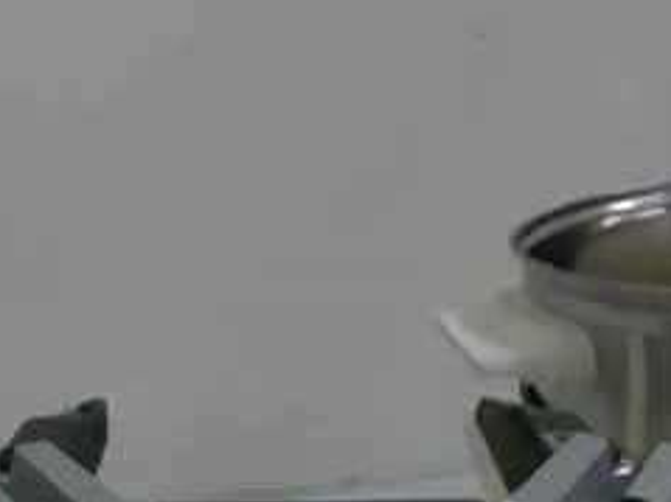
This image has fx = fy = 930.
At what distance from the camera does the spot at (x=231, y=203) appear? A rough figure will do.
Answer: about 26 inches
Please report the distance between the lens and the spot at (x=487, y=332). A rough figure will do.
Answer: about 15 inches
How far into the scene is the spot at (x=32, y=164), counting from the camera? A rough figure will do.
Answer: about 26 inches
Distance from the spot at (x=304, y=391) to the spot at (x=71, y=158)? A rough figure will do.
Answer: about 10 inches
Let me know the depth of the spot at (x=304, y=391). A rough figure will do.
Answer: about 27 inches
